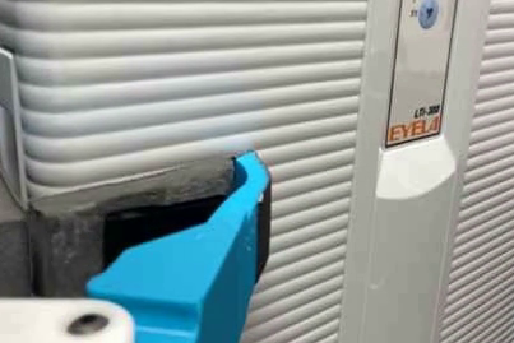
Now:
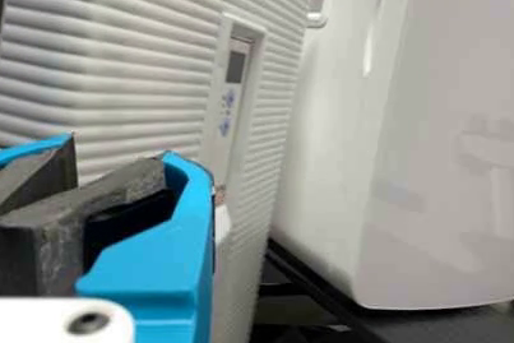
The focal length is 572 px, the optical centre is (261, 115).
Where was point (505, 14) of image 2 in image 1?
out of view
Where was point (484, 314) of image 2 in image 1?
out of view
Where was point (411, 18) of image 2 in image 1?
out of view
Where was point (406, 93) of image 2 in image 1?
out of view
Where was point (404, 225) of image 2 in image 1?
out of view
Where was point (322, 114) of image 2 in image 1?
out of view
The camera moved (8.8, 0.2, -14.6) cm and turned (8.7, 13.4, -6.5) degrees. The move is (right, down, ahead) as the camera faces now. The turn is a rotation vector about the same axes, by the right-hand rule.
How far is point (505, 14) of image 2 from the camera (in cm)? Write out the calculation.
Match in image 1: out of view, so can't triangulate
Depth ≈ 50.2 cm
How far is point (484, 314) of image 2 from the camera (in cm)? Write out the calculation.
Match in image 1: out of view, so can't triangulate
Depth ≈ 57.2 cm
